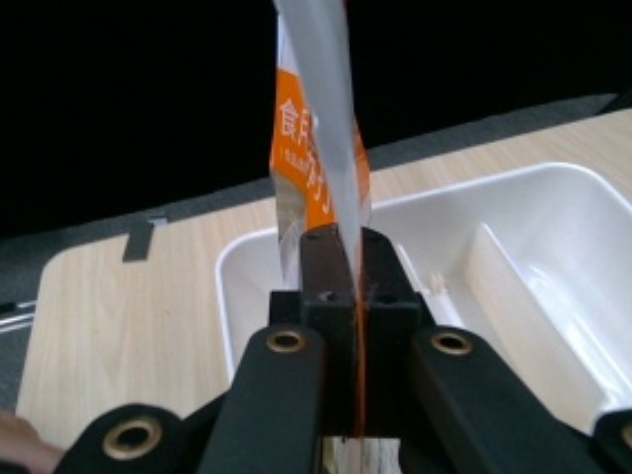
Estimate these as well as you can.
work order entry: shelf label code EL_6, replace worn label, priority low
Can you tell how far the spot at (555, 159) is from the camera? Say it as you would aloud. Forty-five centimetres.
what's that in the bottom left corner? it looks like part of a person's hand.
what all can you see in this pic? a black gripper, an orange and white package, a white divided bin, a light wood table, a strip of dark tape and a bit of someone's hand.
Compare the depth of the tray at pixel (599, 261) and the spot at (76, 301); which is closer to the camera? The tray at pixel (599, 261).
i need the depth for the spot at (495, 127)
Say it as you would aloud. One hundred seventeen centimetres.
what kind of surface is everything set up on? a light wood-look tabletop
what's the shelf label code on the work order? the shelf label code is EL_6.
